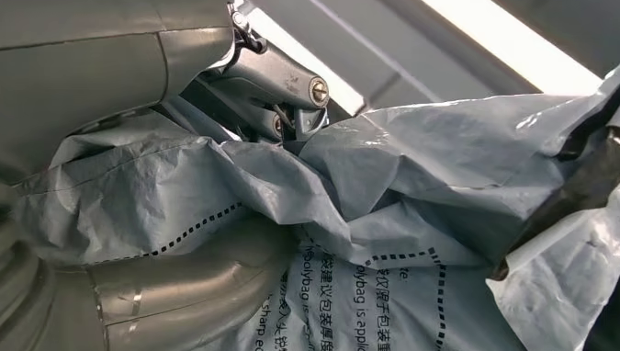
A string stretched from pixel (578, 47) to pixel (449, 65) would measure 0.85m.
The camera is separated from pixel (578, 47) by 2.09m.
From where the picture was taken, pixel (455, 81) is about 2.80m away.
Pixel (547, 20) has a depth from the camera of 2.10m.
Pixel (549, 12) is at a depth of 2.08m.
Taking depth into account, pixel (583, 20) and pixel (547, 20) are 0.15m apart.
